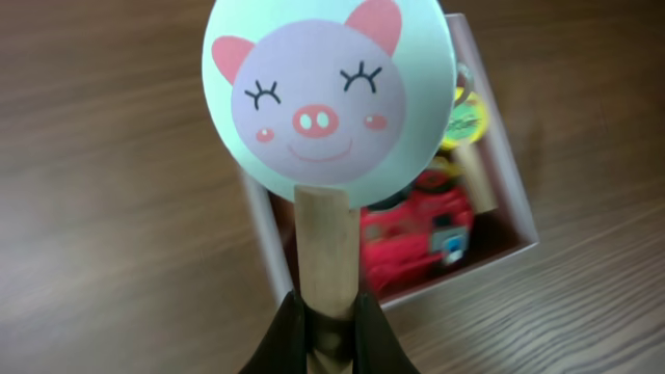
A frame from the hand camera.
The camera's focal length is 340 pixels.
The actual distance between the point at <17, 34> and the point at <102, 262> is close to 19cm.
distance from the point at <34, 114> to the point at <118, 147> is roughly 6cm
In camera coordinates, the point at <102, 262> has a depth of 26cm.
